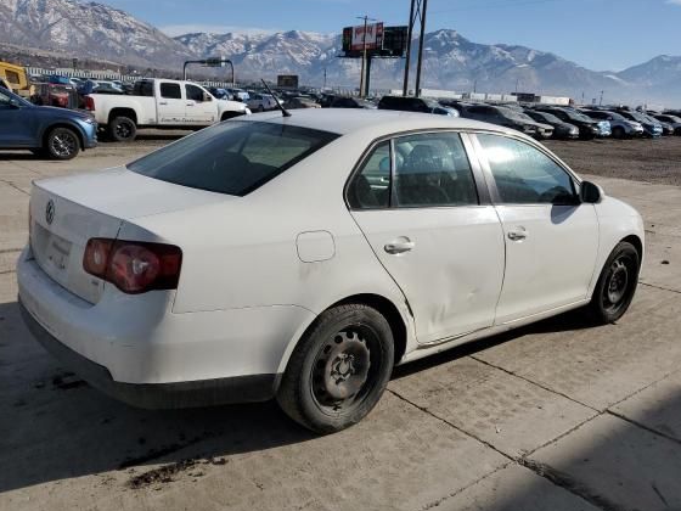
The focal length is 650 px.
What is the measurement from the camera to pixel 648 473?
10.1 ft

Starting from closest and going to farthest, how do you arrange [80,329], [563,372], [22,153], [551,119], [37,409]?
[80,329], [37,409], [563,372], [22,153], [551,119]

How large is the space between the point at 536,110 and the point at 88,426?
111 ft

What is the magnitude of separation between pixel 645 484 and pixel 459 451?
2.79ft

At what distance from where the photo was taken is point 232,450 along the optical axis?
312 cm

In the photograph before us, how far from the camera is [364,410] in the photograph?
3.37 m

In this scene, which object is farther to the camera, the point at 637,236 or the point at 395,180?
the point at 637,236

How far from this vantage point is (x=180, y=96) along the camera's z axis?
1972 centimetres

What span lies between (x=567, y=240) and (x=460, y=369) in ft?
3.62

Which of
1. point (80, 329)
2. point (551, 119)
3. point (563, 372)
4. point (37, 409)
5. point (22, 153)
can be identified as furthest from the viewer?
point (551, 119)

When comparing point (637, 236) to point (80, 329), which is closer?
point (80, 329)

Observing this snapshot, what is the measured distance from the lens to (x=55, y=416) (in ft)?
10.9

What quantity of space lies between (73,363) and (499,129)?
278cm

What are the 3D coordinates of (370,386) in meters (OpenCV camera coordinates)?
(0.15, 0.68, 3.37)

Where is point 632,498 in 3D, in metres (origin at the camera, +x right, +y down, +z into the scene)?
(1.30, 1.08, 2.89)

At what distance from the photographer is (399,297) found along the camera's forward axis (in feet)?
10.9

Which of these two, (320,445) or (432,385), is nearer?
(320,445)

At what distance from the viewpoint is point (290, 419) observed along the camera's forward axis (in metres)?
3.39

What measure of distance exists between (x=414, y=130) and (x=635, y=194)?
1119 centimetres

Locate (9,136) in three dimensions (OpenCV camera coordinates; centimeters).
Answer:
(-609, -218, 1204)

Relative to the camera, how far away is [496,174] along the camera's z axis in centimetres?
392

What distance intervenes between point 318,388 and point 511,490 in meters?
0.99

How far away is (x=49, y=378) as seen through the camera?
3698 mm
